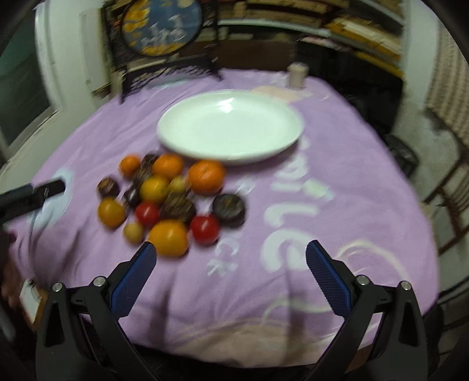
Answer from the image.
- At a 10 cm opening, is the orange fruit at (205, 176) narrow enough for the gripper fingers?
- Yes
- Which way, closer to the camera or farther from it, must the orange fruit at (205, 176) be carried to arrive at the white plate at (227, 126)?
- Farther
